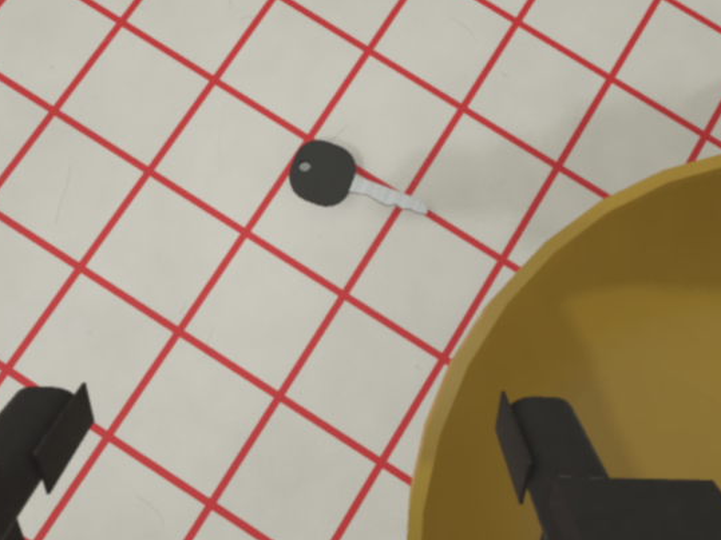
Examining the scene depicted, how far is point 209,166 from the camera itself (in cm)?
19.4

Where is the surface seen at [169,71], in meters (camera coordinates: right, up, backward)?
(-0.069, 0.072, -0.198)

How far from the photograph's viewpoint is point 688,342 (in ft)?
0.623

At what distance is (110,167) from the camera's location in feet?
0.630

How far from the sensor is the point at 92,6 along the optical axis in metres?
0.199

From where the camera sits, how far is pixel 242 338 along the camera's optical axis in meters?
0.188

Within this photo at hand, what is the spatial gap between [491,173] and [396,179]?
0.035 meters

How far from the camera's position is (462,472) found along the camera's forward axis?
163 mm

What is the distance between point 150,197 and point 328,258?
2.60 inches

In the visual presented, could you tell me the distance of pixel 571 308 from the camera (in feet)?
0.571

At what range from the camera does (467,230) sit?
0.197 metres

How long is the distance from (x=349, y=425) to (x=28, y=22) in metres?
0.185

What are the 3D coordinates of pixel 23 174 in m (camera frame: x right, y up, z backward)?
(-0.118, 0.033, -0.190)

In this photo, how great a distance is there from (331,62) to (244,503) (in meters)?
0.157
